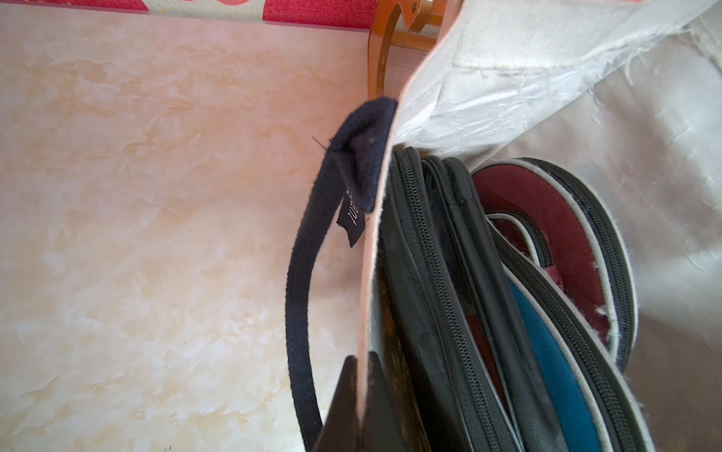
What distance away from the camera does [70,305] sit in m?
0.238

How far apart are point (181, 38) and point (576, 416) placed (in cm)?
48.9

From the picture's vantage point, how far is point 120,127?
28.4 centimetres

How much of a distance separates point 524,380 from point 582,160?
0.146m

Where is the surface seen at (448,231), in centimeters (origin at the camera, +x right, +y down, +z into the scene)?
(4.5, 0.3, 13.3)

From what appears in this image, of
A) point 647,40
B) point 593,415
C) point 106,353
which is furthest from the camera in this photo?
point 106,353

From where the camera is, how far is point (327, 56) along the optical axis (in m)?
0.366

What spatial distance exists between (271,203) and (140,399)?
21.2cm

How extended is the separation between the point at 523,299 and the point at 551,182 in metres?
0.072

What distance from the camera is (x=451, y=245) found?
13.2cm

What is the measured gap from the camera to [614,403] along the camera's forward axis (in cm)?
10.1

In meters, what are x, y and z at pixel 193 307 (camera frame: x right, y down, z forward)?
(-0.173, 0.079, 0.261)

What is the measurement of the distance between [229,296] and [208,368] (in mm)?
66

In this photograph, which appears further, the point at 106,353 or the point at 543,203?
the point at 106,353

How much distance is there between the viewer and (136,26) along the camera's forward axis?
1.029 feet

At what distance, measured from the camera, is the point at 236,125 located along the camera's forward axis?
0.314 metres

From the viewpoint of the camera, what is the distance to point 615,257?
138 millimetres

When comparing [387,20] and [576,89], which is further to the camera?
[387,20]

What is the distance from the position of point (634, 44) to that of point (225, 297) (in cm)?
34.9

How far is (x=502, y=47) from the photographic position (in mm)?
98

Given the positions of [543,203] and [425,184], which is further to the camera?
[543,203]

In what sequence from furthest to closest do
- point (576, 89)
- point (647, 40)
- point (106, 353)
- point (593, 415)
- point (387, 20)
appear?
point (387, 20), point (106, 353), point (576, 89), point (647, 40), point (593, 415)

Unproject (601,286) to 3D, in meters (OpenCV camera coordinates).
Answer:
(0.128, 0.030, 0.139)
